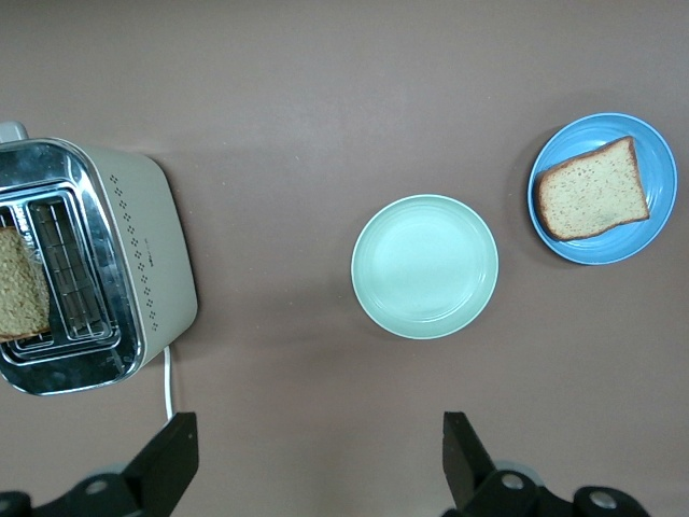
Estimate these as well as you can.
Input: Shift needed to aim at the mint-green plate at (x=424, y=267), excluding any forward motion? Answer in a sentence.
Output: The move is 0.117 m to the right and 0.019 m up.
Input: From the camera, how far is the mint-green plate? Tell me briefly.
Output: Approximately 0.583 m.
